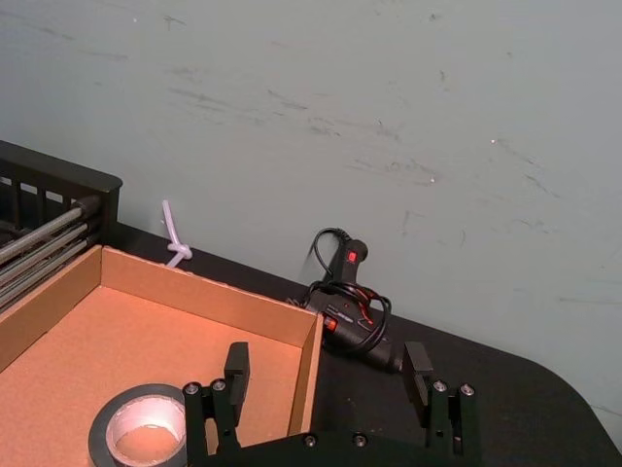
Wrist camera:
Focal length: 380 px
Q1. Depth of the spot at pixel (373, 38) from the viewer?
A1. 32.2 cm.

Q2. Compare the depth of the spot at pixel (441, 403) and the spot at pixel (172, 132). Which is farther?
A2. The spot at pixel (172, 132).

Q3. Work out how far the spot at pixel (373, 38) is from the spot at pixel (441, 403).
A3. 29.1 cm.

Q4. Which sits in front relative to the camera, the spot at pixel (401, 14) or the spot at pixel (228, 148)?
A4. The spot at pixel (401, 14).

